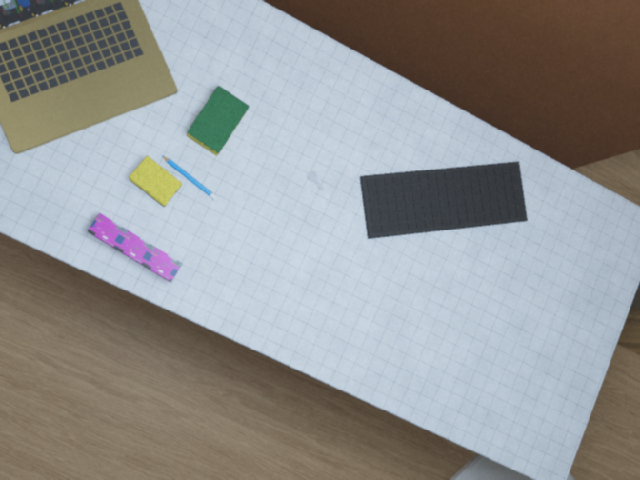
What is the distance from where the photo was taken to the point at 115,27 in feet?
4.402

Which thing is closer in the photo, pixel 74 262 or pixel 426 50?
pixel 74 262

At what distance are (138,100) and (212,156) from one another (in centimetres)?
17.8

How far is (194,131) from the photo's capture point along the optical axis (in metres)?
1.341

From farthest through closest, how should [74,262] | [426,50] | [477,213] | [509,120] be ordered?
[509,120], [426,50], [477,213], [74,262]

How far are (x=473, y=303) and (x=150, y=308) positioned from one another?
1005 mm

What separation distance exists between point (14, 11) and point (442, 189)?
2.948ft

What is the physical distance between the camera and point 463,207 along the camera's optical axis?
1489 mm

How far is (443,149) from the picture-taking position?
1507 millimetres

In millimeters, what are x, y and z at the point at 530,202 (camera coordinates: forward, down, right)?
(1547, -81, 453)

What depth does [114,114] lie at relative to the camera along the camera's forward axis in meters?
1.329

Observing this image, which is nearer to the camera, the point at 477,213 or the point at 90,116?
the point at 90,116

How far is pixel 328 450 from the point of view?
2.167 metres

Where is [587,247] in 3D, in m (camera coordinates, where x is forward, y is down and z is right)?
(1.573, 0.016, 0.583)

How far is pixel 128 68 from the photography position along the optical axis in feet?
4.404

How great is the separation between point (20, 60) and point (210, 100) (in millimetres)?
359

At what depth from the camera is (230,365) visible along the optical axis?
2113 millimetres
